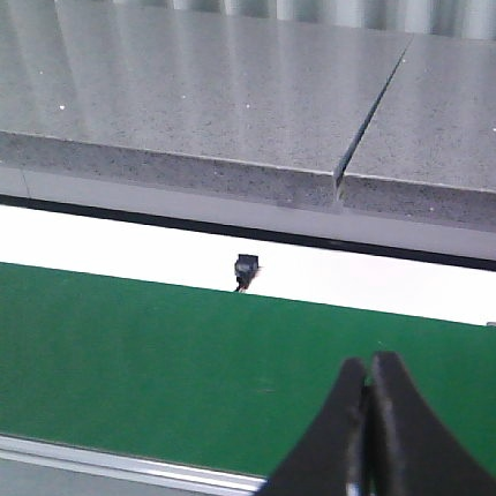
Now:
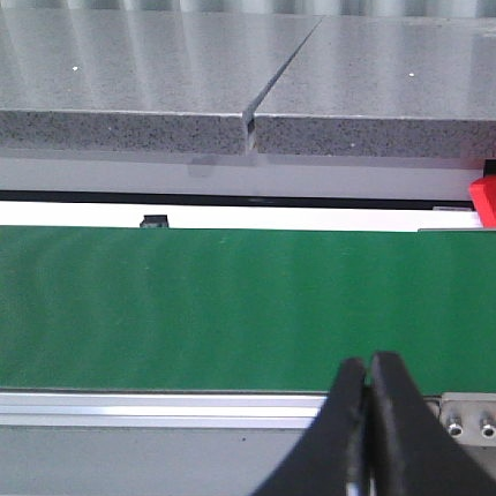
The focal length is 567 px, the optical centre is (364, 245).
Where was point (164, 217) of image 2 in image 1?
[255, 258]
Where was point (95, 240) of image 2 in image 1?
[204, 303]
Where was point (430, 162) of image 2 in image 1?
out of view
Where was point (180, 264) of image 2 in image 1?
[276, 340]
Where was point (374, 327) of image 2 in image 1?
hidden
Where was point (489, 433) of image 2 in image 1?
out of view
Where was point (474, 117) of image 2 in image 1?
out of view
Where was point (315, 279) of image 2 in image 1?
hidden
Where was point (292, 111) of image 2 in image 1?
[379, 172]
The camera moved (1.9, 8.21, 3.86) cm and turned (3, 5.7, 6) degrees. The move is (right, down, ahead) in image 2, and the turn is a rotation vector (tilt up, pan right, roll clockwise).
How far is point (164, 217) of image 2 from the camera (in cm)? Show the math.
Same point in image 1: (255, 258)
Lens distortion: small
Without the rotation = (255, 258) rotated by (-3, -5.7, -6) degrees = (198, 303)
Shift in y = 303 - 217 = 86 px
Pixels from centre = 303 - 245 = 58 px
Depth = (focal length * move down - pixels from centre * move ahead) / shift = (567 * 8.21 - 58 * 3.86) / 86 = (4655.07 - 223.88) / 86 = 4431.19 / 86 = 51.5 cm
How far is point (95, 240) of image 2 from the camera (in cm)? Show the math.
Same point in image 1: (204, 303)
Lens distortion: small
Without the rotation = (204, 303) rotated by (-3, -5.7, -6) degrees = (149, 356)
Shift in y = 356 - 240 = 116 px
Pixels from centre = 356 - 245 = 111 px
Depth = (focal length * move down - pixels from centre * move ahead) / shift = (567 * 8.21 - 111 * 3.86) / 116 = (4655.07 - 428.46) / 116 = 4226.61 / 116 = 36.4 cm
